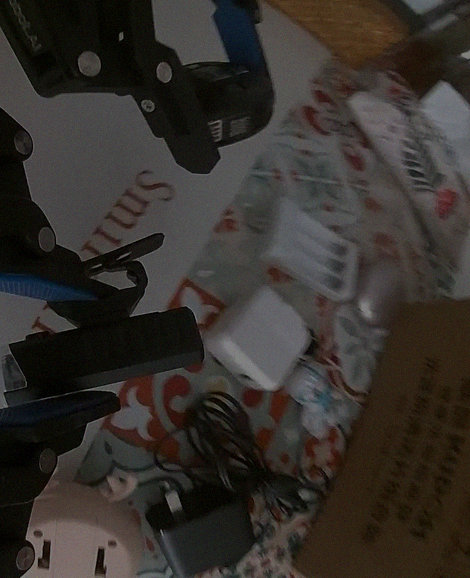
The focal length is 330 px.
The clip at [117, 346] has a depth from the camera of 102 millimetres.
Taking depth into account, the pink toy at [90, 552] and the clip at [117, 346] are 96 millimetres apart.
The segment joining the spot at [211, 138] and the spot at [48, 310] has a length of 111 millimetres.
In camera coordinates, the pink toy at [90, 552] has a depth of 97 millimetres.
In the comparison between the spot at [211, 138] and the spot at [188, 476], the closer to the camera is the spot at [211, 138].
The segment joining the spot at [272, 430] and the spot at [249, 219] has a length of 136 millimetres.
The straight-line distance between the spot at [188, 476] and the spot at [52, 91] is 187 millimetres.
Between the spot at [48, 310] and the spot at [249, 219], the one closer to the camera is the spot at [48, 310].
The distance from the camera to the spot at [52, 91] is 66 millimetres.
